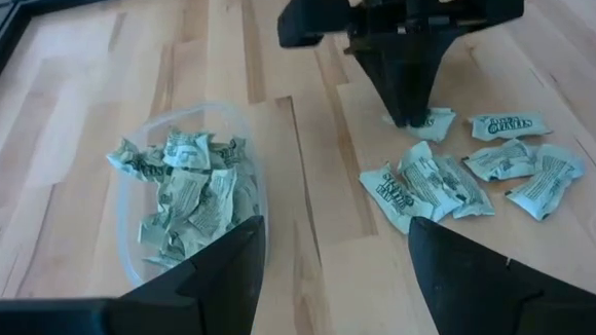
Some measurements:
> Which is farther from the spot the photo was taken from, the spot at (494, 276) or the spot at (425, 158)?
the spot at (425, 158)
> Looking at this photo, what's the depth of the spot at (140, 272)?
24.4cm
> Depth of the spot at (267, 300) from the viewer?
21.8cm
